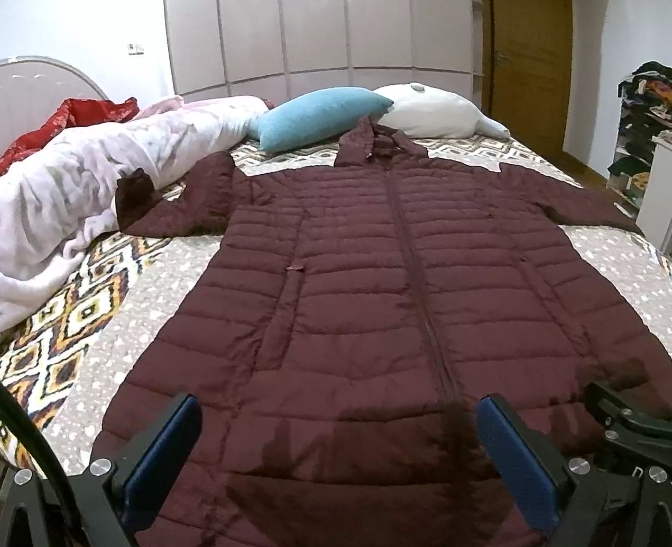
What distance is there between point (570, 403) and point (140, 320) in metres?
0.44

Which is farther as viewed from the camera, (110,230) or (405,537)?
(110,230)

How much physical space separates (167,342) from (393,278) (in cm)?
23.2

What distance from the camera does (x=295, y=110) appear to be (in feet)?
2.92

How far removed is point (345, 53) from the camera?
5.934 ft

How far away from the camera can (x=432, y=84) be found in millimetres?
1898

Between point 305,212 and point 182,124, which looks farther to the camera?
point 182,124

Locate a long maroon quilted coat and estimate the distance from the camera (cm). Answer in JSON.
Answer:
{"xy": [385, 307], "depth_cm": 30.0}

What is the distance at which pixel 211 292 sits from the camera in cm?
33.0

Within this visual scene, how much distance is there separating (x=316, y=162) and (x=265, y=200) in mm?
310

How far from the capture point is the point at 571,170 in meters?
2.33

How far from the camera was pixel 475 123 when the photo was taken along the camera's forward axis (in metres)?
0.94

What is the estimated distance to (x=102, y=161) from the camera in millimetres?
543

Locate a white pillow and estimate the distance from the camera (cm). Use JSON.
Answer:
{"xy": [433, 115], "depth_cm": 91.3}

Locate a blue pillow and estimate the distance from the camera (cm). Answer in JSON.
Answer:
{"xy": [321, 117], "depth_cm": 88.3}

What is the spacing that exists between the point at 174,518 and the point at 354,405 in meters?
0.15

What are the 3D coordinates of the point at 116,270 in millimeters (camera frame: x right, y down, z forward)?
(-362, -12, 450)

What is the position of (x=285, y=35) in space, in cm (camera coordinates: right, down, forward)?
(-33.6, -159.5, 173.1)

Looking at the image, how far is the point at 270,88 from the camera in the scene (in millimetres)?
1958

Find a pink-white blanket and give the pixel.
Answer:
[35,223]

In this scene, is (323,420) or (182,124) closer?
(323,420)
